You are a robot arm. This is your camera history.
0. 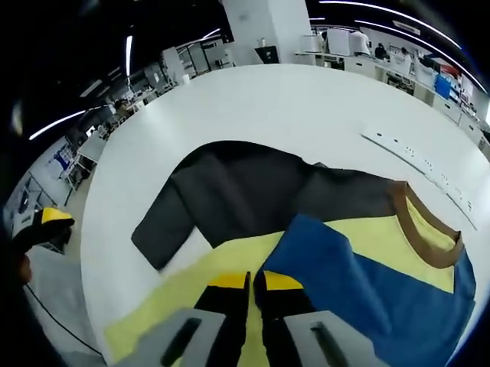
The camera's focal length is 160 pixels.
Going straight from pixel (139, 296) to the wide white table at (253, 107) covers 398 millimetres.
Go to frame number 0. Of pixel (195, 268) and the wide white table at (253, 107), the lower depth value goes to pixel (195, 268).
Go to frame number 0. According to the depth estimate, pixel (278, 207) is 155 millimetres from the camera.
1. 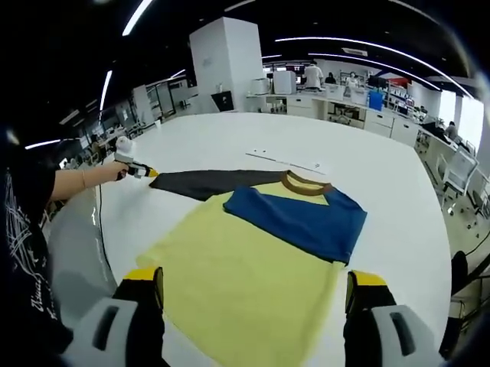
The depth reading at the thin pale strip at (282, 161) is 507 millimetres.
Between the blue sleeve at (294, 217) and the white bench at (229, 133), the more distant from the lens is the white bench.
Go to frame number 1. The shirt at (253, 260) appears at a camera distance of 264 millimetres.
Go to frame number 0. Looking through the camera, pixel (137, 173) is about 274 millimetres away.
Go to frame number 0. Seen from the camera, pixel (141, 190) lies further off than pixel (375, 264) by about 136 millimetres.
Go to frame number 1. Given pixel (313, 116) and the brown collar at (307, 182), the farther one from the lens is pixel (313, 116).
